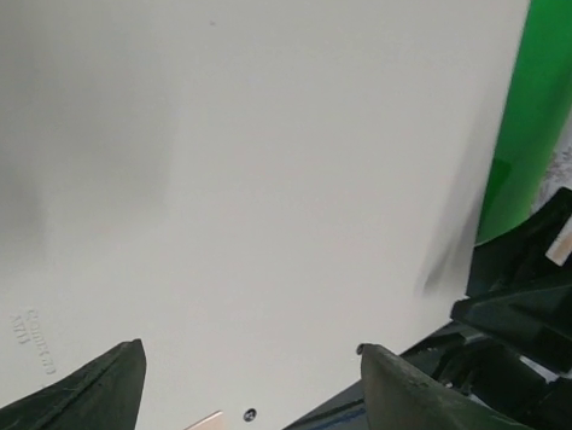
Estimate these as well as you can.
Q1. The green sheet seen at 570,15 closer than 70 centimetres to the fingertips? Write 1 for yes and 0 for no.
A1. 1

